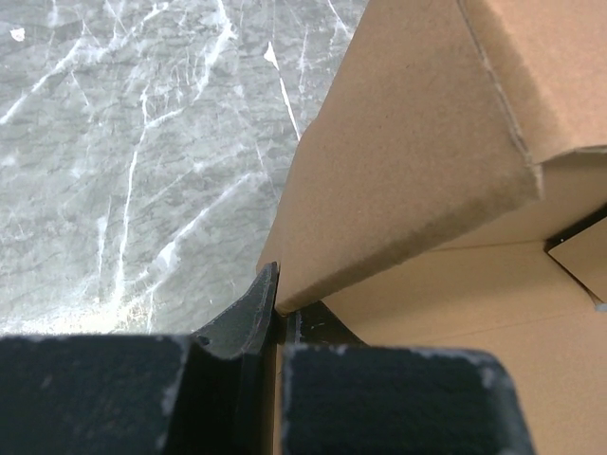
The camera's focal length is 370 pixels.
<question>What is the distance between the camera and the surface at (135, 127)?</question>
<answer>253 millimeters</answer>
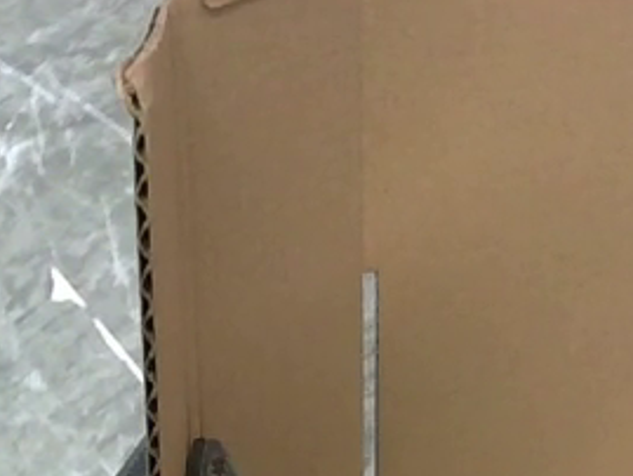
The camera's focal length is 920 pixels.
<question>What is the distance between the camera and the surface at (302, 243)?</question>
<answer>192 millimeters</answer>
